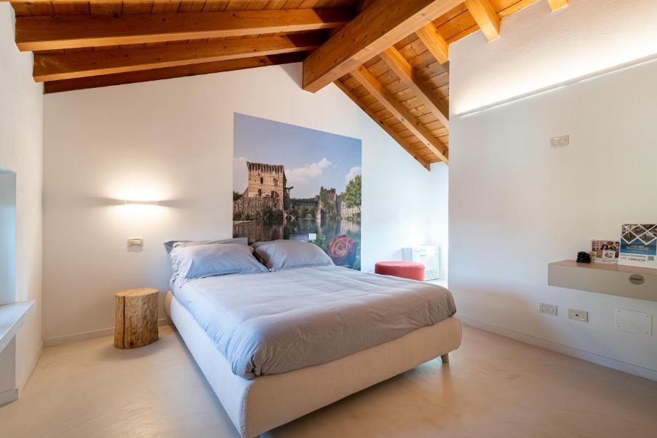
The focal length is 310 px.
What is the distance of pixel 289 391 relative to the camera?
1.59 m

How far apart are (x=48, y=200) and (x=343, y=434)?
2995 millimetres

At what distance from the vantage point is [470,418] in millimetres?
1823

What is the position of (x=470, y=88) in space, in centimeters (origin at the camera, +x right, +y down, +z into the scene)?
(151, -141, 344)

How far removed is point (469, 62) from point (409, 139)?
1.97 metres

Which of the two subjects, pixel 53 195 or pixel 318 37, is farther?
pixel 318 37

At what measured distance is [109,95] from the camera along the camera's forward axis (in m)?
2.88

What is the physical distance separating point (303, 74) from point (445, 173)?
3.06 m

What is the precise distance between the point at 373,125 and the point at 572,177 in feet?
9.58

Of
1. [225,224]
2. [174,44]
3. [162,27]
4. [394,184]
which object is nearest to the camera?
[162,27]

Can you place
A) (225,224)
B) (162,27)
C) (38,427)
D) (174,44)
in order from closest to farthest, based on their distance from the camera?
(38,427)
(162,27)
(174,44)
(225,224)

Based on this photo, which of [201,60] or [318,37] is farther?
[318,37]

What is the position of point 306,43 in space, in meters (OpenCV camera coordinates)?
(-0.27, -2.05, 3.64)

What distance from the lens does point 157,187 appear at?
123 inches

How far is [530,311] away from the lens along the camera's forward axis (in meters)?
2.99

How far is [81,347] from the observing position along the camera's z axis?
8.55ft

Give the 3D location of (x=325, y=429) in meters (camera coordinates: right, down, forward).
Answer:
(-0.02, 1.13, 1.70)

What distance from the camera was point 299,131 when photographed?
4146 millimetres

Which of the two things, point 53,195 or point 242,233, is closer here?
point 53,195

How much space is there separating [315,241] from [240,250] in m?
1.36

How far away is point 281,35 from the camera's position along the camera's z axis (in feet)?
11.2

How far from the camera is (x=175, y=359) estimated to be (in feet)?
8.04

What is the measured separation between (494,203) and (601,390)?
1.68m
